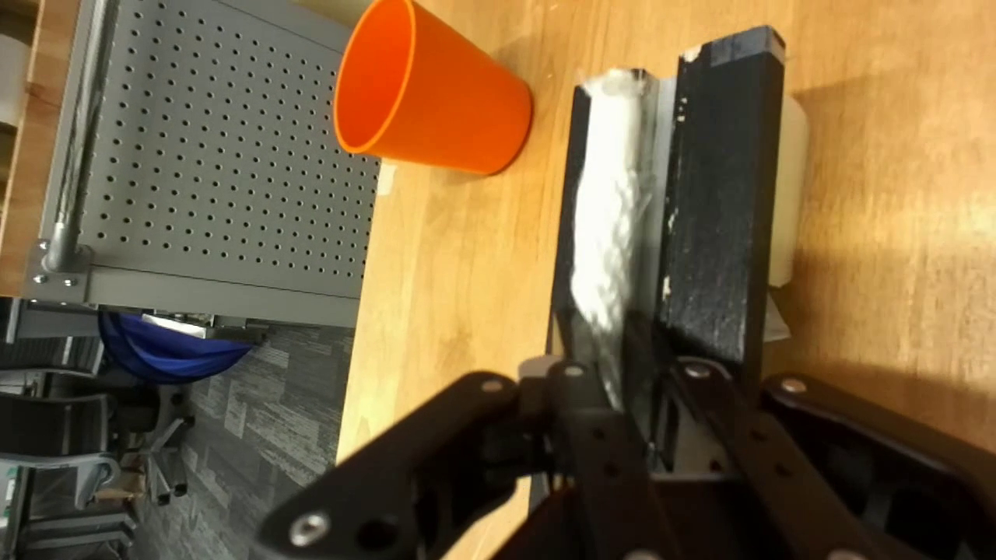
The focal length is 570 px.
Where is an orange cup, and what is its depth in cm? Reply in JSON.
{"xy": [430, 107], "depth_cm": 26.1}
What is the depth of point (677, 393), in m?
0.120
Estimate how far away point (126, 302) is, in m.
0.781
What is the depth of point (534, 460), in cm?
12.4
